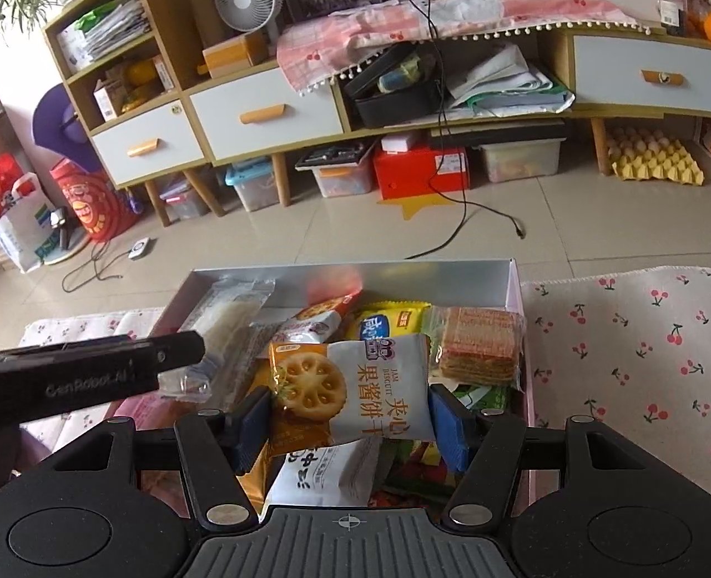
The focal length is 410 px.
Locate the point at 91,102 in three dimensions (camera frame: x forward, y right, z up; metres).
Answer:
(0.965, -0.788, 0.561)

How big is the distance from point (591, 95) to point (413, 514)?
989 millimetres

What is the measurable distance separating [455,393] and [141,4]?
108.6 centimetres

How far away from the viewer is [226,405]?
0.766ft

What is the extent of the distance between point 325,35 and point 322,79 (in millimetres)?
107

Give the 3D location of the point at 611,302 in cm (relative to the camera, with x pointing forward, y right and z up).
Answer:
(26.0, 18.6, -1.0)

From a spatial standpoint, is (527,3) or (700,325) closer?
(700,325)

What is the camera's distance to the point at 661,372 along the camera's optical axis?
0.687 ft

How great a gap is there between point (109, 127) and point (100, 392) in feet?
3.858

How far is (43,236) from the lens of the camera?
4.529ft

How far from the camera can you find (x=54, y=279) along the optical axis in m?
1.271

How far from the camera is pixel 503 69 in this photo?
799 mm

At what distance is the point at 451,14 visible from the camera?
731mm

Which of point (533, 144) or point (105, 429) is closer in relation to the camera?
point (105, 429)

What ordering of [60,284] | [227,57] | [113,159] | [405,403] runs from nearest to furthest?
[405,403], [227,57], [113,159], [60,284]

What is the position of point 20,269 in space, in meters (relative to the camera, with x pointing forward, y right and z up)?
(1.415, -1.502, 0.092)

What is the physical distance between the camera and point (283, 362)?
5.36 inches

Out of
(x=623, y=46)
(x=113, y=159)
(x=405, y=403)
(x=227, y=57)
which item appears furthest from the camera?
(x=113, y=159)

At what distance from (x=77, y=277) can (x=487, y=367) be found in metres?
1.450

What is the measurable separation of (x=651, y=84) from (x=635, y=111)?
0.084 meters

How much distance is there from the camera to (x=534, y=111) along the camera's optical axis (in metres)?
0.778

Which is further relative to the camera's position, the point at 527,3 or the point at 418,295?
the point at 527,3

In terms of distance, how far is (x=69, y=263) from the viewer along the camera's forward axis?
131.0 cm
